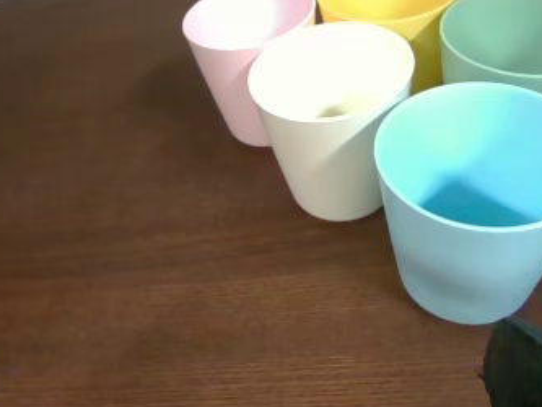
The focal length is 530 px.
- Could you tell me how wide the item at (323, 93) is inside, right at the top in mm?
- 70mm
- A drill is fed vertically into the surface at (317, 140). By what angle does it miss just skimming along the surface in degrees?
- 4°
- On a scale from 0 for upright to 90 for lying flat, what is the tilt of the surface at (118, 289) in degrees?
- 90°
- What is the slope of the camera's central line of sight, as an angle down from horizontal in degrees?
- 48°
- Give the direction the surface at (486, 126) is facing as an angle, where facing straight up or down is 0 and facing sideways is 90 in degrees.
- 83°
